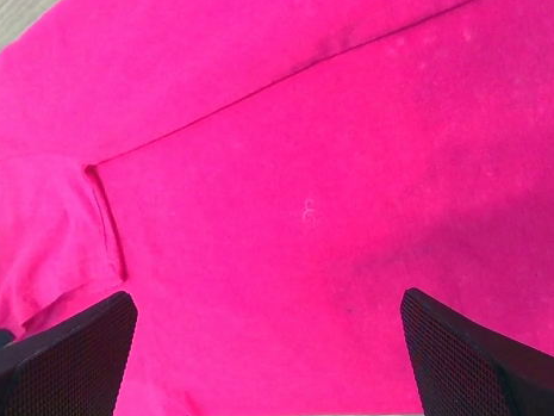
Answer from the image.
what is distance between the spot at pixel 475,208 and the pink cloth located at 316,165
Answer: 8.7 centimetres
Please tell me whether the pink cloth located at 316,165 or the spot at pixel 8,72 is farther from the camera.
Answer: the spot at pixel 8,72
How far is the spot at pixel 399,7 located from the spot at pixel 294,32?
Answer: 5.7 centimetres
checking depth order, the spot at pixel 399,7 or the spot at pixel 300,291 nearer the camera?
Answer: the spot at pixel 399,7
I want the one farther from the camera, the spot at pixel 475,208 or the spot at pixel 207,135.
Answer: the spot at pixel 207,135
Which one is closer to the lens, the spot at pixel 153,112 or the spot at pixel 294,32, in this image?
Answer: the spot at pixel 294,32
